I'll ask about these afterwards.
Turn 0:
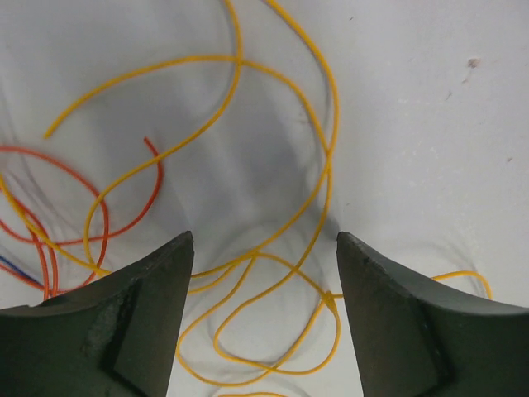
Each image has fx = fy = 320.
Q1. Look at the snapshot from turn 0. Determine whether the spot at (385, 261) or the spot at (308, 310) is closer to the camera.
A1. spot at (385, 261)

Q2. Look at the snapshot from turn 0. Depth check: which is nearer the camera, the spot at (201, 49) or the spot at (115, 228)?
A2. spot at (201, 49)

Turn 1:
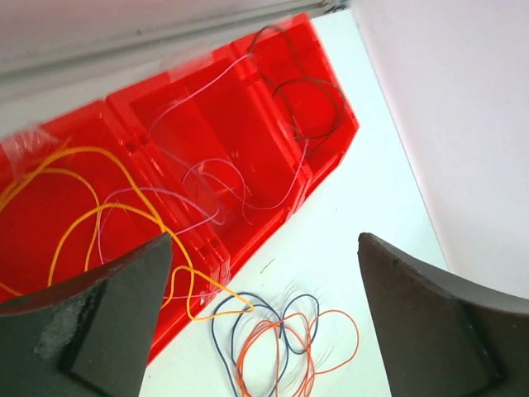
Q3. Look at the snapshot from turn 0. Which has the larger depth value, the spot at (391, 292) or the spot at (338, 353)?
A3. spot at (338, 353)

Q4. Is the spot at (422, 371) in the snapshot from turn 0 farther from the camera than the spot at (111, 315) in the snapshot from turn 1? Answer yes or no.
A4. No.

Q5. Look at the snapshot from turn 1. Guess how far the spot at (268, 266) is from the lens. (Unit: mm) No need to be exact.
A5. 369

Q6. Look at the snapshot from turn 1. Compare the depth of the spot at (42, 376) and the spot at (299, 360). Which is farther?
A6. spot at (299, 360)

